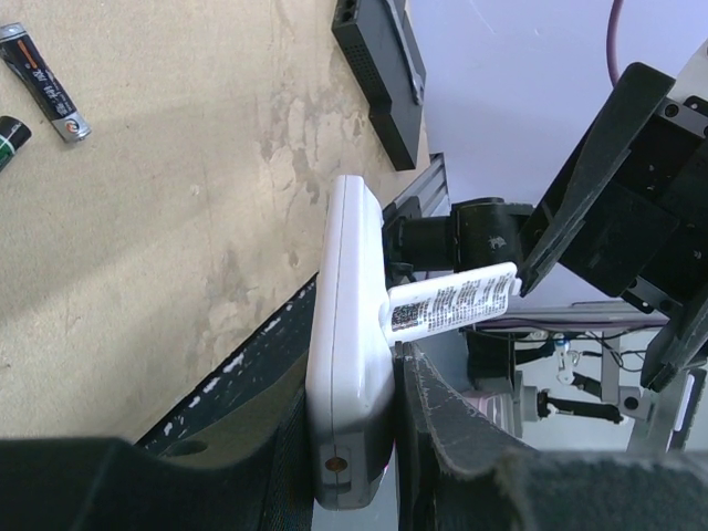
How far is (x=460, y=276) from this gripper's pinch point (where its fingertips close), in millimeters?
44

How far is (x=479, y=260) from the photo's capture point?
1.522 ft

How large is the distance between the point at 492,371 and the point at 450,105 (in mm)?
507

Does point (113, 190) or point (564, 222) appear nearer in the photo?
point (564, 222)

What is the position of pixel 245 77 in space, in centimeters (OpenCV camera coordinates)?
(-6.9, -12.0, 31.1)

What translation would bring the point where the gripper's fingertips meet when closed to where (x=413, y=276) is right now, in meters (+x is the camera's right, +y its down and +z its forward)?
(0.065, -0.014, 0.395)

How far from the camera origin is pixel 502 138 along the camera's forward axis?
2.412ft

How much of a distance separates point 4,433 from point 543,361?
4.698ft

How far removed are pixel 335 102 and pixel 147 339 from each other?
28.5 centimetres

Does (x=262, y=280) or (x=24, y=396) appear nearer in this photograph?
(x=24, y=396)

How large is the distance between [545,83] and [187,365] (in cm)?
64.8

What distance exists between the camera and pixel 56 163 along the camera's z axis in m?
0.20

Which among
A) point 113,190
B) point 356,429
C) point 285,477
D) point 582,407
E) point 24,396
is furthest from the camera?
point 582,407

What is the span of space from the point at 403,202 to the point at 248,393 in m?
0.36

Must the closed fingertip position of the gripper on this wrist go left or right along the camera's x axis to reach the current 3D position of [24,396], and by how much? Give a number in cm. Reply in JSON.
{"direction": "left", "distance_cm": 12.4}

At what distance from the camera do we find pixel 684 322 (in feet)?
0.56

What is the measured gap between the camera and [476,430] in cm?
7.8

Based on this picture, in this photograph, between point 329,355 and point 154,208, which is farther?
point 154,208

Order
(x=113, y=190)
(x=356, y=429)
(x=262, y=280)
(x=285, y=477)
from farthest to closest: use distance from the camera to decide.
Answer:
(x=262, y=280), (x=113, y=190), (x=356, y=429), (x=285, y=477)

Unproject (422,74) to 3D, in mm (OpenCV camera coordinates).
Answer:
(89, -248, 612)

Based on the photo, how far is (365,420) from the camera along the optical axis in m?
0.10

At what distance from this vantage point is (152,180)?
24.0 cm

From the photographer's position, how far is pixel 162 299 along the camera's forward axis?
0.24m

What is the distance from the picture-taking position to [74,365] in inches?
7.89

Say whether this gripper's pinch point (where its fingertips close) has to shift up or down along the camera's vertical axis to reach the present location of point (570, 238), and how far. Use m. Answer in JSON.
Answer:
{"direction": "up", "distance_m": 0.037}

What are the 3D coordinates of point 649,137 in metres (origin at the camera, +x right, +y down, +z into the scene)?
(0.145, -0.063, 0.220)

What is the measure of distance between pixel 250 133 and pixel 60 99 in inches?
5.35
